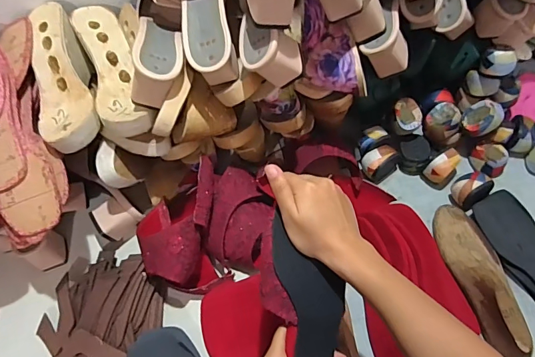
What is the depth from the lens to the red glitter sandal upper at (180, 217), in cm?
59.1
